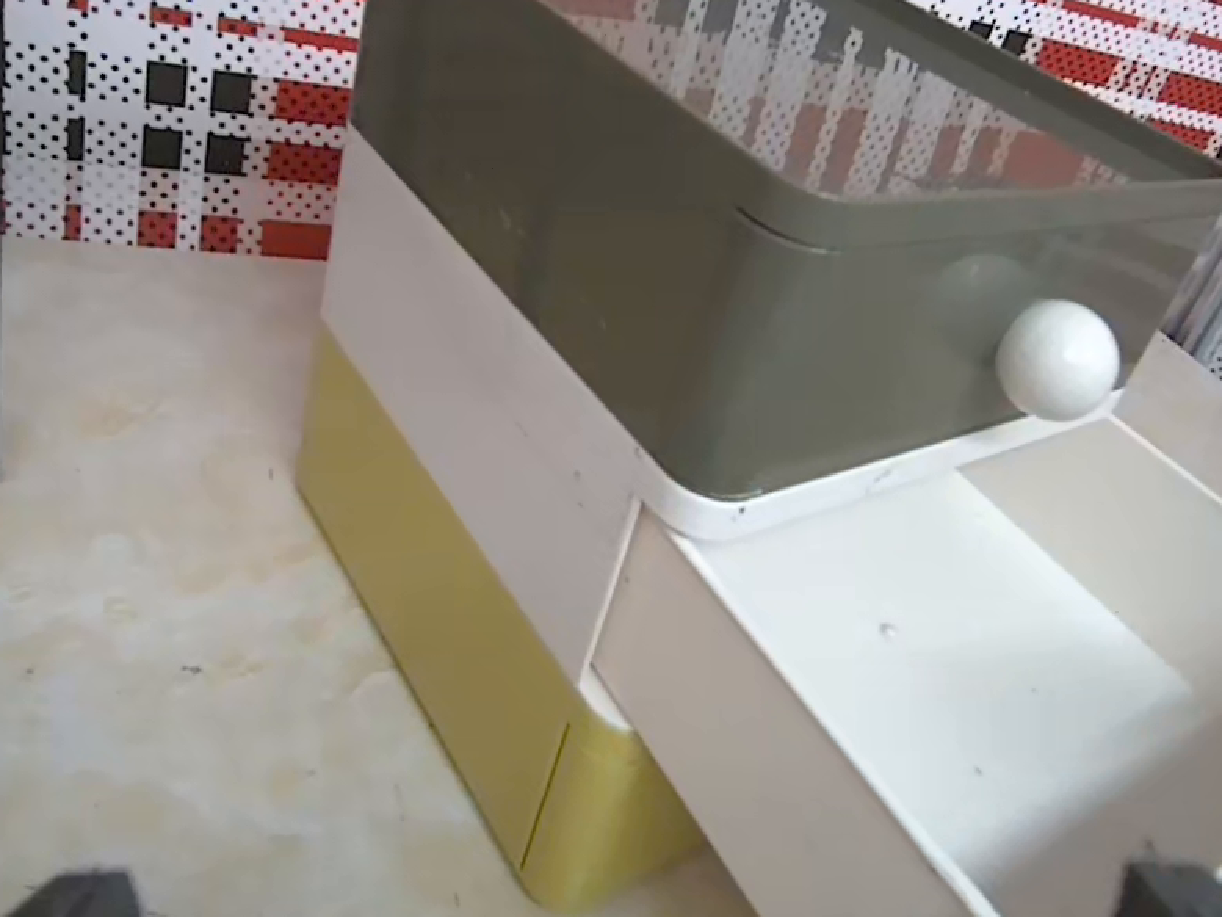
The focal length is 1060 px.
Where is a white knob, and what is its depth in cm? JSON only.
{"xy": [1059, 347], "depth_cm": 25.7}
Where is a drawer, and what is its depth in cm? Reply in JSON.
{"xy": [954, 693], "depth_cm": 30.3}
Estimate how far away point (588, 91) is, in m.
0.243
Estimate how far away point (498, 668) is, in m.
0.304
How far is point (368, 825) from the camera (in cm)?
31.0
